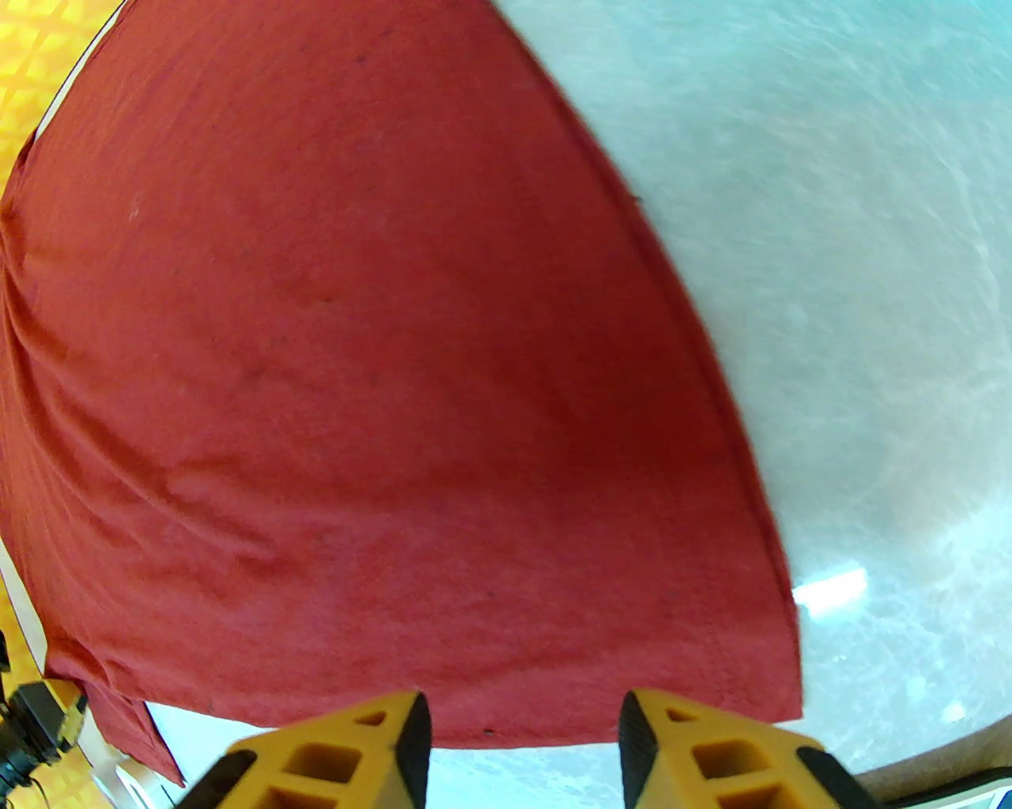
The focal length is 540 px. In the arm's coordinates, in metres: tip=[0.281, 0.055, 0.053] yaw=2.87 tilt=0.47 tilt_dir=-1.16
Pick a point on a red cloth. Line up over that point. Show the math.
Red cloth: pixel (367, 403)
Going straight down, the gripper lands at: (576, 592)
Error right in the picture ≈ -0.062 m
Error up in the picture ≈ 0.050 m
Picture right, in the arm's axes = (cos(yaw), sin(yaw)) = (cos(2.87), sin(2.87)) = (-0.963, 0.268)
Picture up, in the arm's axes = (-sin(yaw), cos(yaw)) = (-0.268, -0.963)
Move = error right × picture right + error up × picture up = -0.062 × (-0.963, 0.268) + 0.050 × (-0.268, -0.963) = (0.046, -0.065) m
New position = tip + move = (0.281, 0.055) + (0.046, -0.065) = (0.327, -0.010) m
Distance to move = √(0.046² + (-0.065)²) = 0.080 m
Already lined up (within 0.02 m)? 0.080 ≥ 0.02, so no
